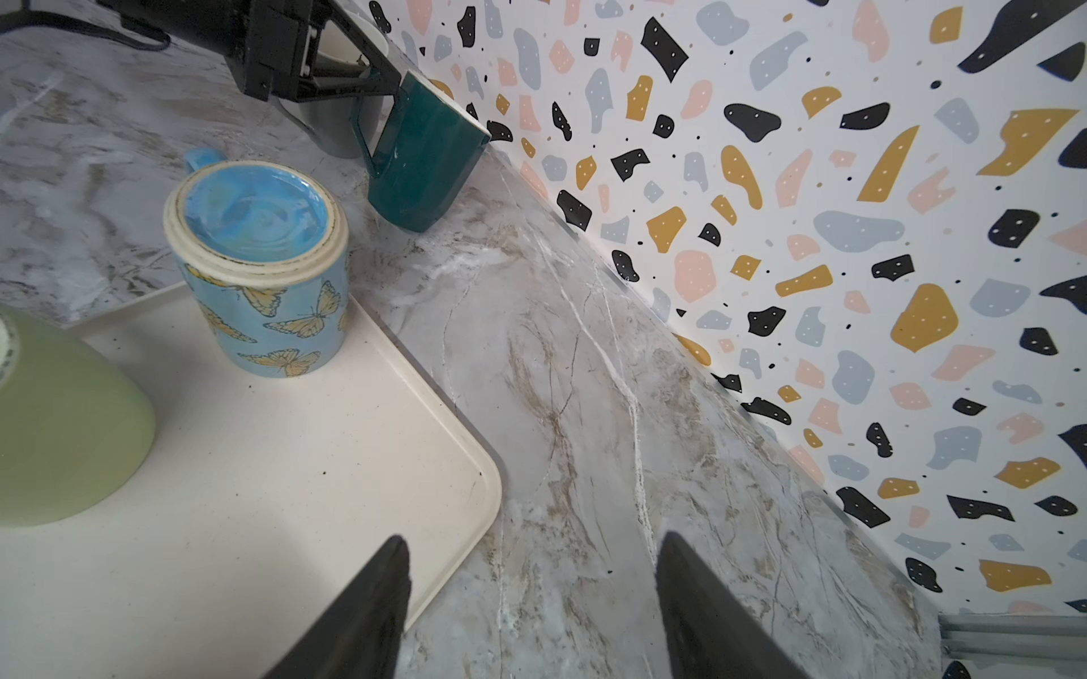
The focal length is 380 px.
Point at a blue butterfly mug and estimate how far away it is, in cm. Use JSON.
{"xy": [255, 224], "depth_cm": 20.4}
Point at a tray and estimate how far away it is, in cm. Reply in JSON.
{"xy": [183, 581], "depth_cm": 21.1}
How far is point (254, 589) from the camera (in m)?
0.220
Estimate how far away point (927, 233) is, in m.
0.325
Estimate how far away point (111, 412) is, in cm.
19.6
